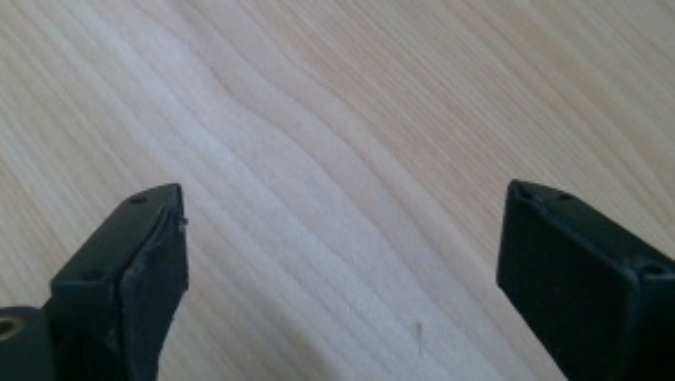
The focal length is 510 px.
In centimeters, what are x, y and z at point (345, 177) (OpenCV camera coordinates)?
(0.2, -0.4, 17.1)

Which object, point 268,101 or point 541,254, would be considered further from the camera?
point 268,101

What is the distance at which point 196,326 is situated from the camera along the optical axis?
0.452 ft

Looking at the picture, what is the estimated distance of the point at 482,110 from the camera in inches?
7.95

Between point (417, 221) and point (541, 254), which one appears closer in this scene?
point (541, 254)

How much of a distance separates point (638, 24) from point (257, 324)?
0.238 m

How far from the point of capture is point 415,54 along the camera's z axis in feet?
0.666

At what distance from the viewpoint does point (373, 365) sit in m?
0.150

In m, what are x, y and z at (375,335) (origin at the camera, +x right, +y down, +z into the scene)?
(0.011, 0.043, 0.153)

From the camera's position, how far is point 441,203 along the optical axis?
0.587ft

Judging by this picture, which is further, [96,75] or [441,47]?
[441,47]

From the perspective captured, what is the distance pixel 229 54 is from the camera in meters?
0.175

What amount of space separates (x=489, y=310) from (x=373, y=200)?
52 mm

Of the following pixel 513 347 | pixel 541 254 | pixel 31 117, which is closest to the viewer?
pixel 541 254

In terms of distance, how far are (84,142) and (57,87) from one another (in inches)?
0.84

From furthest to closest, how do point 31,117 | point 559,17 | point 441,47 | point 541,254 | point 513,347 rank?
point 559,17 → point 441,47 → point 513,347 → point 31,117 → point 541,254

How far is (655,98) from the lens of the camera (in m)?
0.238

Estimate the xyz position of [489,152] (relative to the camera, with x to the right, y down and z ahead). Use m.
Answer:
(0.057, -0.015, 0.195)

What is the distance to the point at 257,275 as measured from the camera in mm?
149

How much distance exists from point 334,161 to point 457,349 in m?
0.071

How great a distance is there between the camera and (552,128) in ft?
0.690

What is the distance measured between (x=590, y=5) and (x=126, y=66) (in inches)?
8.57

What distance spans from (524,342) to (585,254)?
102 millimetres
